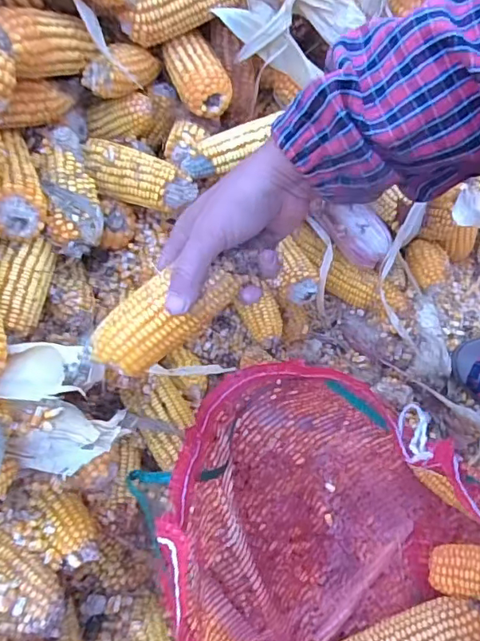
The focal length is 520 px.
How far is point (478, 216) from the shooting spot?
0.536m

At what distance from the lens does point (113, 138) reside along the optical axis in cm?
53.2

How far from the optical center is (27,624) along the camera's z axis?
0.368 m

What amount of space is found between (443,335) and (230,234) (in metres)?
0.372

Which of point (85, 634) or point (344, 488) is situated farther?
point (344, 488)

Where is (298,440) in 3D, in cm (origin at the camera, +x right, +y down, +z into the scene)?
(6.7, 13.4, 59.0)

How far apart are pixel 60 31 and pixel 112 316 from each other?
26.2 centimetres

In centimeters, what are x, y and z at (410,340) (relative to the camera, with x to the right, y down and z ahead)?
(19.6, 2.3, 59.2)

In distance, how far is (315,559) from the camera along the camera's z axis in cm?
52.8

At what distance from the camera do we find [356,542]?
1.756 ft

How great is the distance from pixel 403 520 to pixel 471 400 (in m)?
0.165

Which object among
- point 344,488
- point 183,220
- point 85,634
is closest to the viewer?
point 183,220

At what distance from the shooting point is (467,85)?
288 millimetres

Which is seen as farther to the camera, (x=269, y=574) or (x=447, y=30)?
(x=269, y=574)

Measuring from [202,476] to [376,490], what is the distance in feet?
0.775

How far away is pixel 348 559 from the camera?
528mm

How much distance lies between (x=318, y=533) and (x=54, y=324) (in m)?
0.328

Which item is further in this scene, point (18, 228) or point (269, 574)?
point (269, 574)

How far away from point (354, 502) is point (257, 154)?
1.252ft

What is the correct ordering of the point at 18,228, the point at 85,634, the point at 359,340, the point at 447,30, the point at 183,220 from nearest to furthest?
the point at 447,30 < the point at 183,220 < the point at 18,228 < the point at 85,634 < the point at 359,340

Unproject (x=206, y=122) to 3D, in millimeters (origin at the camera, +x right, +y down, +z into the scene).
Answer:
(-32, -195, 515)

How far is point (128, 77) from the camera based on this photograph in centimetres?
48.8

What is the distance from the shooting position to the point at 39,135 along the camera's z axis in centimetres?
51.5
